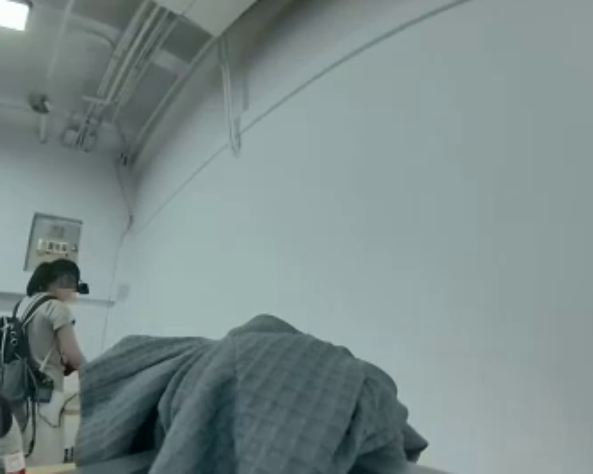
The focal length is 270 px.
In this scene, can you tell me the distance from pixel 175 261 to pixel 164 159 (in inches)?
41.33

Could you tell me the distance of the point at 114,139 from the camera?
2351 millimetres

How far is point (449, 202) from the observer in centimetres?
67.5

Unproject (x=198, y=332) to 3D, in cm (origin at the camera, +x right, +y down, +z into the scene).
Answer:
(-49.0, 46.7, 122.5)

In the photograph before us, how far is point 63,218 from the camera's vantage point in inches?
77.50

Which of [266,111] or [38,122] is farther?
[38,122]

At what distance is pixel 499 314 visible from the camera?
522 millimetres

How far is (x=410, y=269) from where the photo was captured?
27.06 inches

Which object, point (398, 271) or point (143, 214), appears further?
point (143, 214)

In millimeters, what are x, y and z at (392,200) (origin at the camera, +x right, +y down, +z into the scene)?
(272, -108, 779)

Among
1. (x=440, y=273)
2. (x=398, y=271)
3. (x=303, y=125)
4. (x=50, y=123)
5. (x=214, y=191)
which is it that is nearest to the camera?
(x=440, y=273)

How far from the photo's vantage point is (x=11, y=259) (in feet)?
5.008

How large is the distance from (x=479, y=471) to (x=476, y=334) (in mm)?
311

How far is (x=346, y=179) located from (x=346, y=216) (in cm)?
13.1

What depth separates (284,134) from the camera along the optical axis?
1.179m

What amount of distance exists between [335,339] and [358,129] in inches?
27.18

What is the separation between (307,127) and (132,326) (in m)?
1.966

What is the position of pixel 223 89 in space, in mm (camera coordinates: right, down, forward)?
(-406, -900, 1563)

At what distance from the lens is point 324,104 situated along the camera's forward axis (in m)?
1.070

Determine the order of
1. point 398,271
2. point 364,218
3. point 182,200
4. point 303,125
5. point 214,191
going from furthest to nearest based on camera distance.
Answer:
point 182,200
point 214,191
point 303,125
point 364,218
point 398,271

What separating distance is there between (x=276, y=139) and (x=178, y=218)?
87.9cm

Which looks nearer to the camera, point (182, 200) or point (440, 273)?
point (440, 273)

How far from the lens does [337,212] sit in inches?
34.98
